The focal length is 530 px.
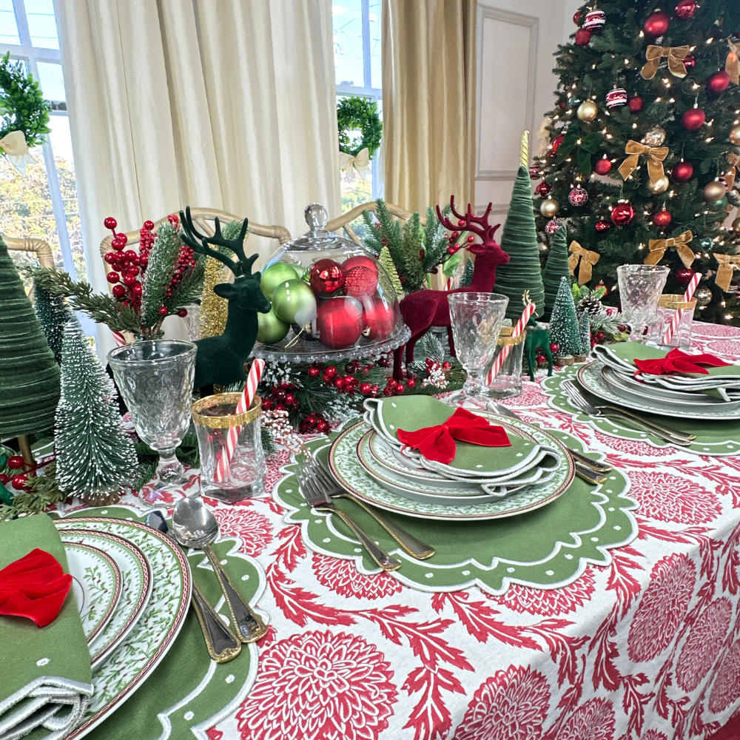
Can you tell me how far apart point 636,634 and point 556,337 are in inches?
29.7

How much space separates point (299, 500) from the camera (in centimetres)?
65

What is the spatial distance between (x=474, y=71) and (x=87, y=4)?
7.34ft

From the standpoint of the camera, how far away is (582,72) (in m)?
2.71

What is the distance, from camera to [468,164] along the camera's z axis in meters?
3.51

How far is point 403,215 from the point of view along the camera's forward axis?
1.95 meters

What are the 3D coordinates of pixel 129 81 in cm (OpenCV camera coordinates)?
(-105, -125, 229)

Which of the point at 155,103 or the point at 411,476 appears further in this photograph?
the point at 155,103

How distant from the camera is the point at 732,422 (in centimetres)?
83

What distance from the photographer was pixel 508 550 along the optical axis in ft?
1.74

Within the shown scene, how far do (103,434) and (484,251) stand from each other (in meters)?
0.74

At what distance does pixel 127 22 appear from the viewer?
2.24 meters

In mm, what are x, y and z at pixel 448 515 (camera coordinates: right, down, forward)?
(82, 154, 557)

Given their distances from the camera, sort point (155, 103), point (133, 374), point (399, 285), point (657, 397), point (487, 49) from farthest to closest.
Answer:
point (487, 49)
point (155, 103)
point (399, 285)
point (657, 397)
point (133, 374)

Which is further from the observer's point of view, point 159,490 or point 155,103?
point 155,103

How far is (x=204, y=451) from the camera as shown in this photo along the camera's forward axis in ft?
2.14

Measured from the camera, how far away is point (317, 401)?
873 mm

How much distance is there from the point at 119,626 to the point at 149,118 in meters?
2.48

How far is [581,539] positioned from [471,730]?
9.4 inches

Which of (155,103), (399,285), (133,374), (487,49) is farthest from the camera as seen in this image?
(487,49)

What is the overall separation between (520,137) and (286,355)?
383 cm

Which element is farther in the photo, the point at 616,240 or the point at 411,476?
the point at 616,240

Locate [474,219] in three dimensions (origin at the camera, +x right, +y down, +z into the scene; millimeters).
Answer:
(214, -308, 1078)
